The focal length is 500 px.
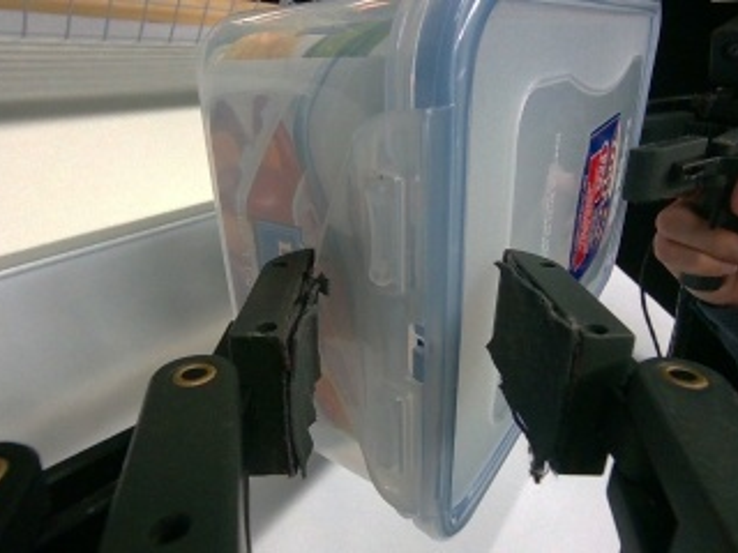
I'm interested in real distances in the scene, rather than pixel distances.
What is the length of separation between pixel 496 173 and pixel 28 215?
0.681 feet

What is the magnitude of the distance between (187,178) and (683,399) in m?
0.274

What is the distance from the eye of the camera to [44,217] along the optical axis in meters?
0.223

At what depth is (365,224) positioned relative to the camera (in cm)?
10.7

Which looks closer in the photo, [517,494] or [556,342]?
[556,342]

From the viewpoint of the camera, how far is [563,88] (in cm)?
16.4

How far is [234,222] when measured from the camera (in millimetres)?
159

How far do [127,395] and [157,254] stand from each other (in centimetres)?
8.1

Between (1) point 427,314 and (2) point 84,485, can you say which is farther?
(1) point 427,314

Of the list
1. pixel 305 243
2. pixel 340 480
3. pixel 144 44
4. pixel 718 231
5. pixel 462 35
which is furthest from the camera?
pixel 144 44

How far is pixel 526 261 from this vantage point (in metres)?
0.104

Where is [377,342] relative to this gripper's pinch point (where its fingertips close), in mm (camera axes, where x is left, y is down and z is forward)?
(7, 13, 6)

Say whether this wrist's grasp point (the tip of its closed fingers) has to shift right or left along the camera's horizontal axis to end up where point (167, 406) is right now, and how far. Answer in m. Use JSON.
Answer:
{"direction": "left", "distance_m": 0.035}

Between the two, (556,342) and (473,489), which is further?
(473,489)

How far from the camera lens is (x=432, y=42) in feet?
0.283

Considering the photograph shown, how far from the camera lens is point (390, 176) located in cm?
9.6

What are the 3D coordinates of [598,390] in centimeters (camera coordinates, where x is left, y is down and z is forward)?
(-3.6, 1.8, 7.8)

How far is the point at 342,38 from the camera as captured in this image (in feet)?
0.327

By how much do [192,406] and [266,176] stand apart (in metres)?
0.083

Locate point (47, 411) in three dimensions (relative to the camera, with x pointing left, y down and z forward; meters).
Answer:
(0.120, 0.050, 0.184)

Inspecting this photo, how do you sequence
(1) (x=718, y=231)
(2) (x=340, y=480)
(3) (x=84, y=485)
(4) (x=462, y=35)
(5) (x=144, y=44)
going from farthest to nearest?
(5) (x=144, y=44), (1) (x=718, y=231), (2) (x=340, y=480), (4) (x=462, y=35), (3) (x=84, y=485)

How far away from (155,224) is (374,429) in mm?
184

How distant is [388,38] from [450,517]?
116mm

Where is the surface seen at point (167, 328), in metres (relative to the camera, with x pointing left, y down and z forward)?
(0.094, 0.024, 0.231)

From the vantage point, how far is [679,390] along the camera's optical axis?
0.067 metres

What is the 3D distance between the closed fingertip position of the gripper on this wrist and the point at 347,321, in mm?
21

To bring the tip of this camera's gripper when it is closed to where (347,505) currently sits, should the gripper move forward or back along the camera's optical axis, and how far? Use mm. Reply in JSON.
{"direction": "forward", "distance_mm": 108}
